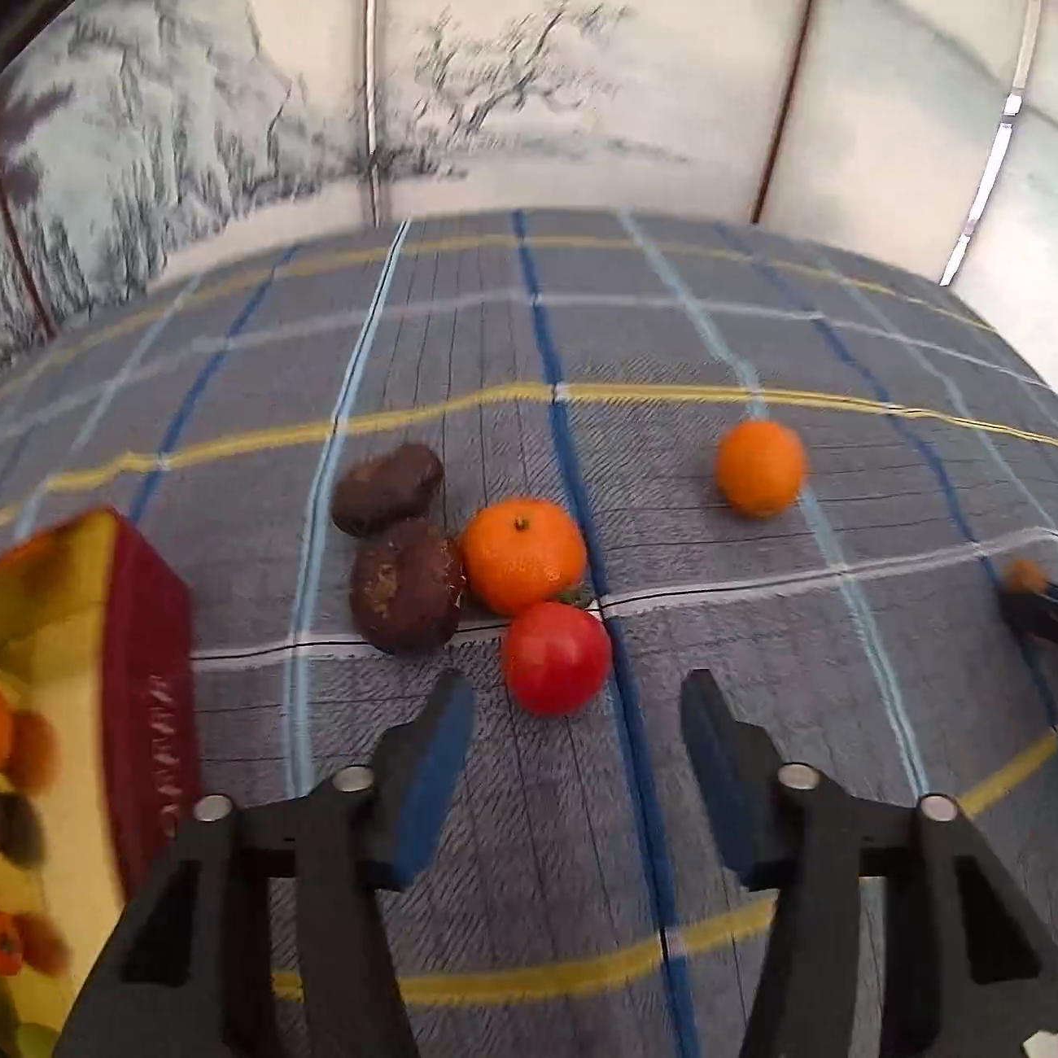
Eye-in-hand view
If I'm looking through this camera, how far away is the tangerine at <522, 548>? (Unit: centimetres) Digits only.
14.5
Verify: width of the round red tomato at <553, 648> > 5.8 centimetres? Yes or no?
no
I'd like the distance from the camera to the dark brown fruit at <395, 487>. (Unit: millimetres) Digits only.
153
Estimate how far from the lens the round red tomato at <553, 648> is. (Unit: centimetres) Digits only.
12.9
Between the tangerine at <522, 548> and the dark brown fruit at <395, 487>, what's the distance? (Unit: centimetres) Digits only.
4.8
